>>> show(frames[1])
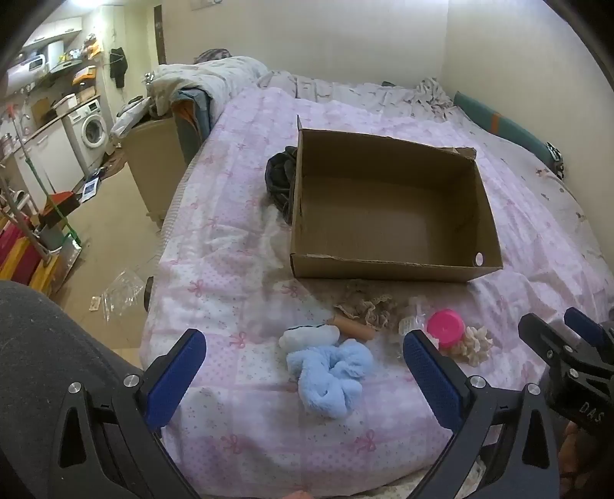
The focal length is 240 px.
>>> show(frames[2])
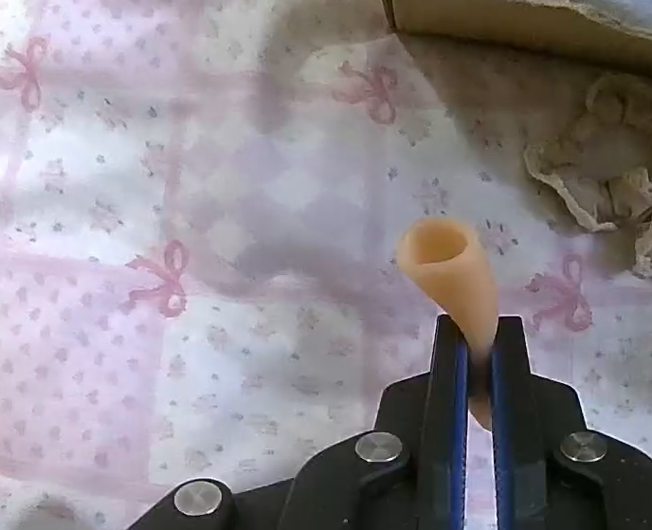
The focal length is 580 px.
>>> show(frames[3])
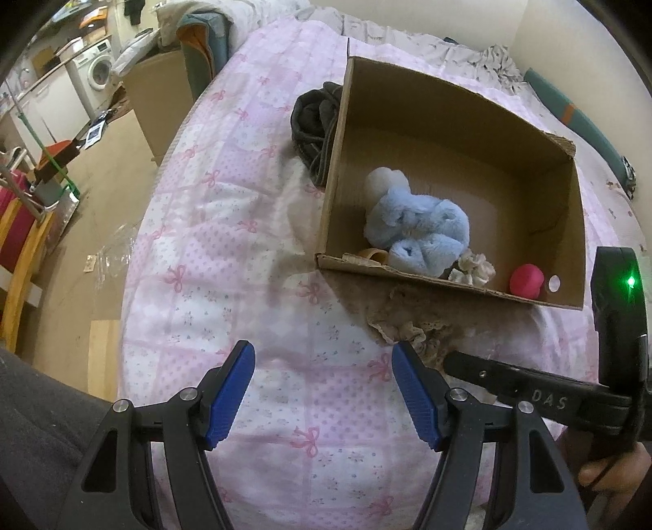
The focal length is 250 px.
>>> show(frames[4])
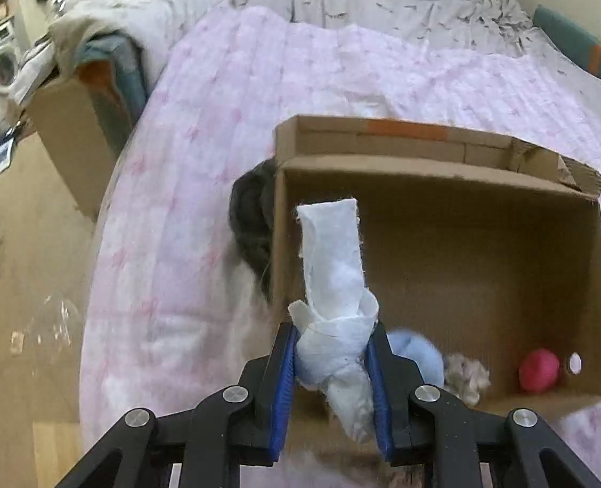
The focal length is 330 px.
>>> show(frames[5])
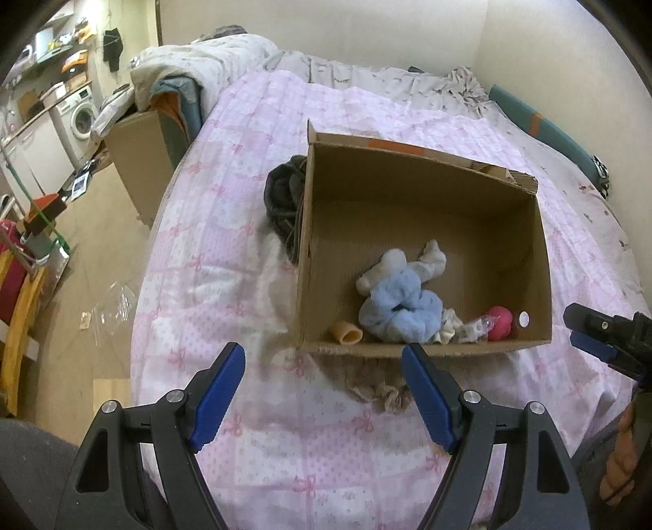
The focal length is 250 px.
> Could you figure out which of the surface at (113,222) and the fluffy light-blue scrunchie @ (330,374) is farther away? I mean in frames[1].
the surface at (113,222)
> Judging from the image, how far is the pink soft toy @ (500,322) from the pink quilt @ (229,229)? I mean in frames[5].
about 14.8 in
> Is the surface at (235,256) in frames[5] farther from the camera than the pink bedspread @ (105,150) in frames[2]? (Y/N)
Y
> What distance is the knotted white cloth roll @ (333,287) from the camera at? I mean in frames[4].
about 4.0 in
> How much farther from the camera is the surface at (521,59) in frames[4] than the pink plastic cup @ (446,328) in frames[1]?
19.6 in
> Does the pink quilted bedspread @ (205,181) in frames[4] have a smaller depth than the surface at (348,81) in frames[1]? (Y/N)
Y
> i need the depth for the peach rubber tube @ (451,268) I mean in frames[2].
about 4.3 in
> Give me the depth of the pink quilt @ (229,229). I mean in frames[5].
about 13.0 in
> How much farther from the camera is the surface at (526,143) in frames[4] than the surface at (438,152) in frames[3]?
2.7 in
